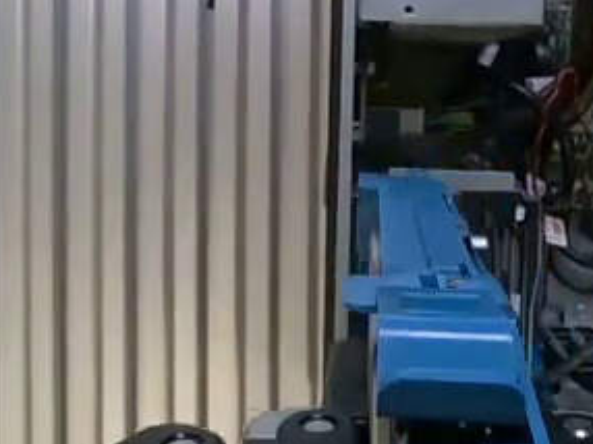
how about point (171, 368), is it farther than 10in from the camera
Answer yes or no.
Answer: yes
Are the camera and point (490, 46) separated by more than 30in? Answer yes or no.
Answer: no
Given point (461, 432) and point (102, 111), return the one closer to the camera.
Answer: point (461, 432)
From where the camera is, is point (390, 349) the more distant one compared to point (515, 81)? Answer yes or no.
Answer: no
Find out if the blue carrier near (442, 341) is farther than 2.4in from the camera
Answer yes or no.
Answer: yes
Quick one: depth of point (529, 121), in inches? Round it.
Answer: 14
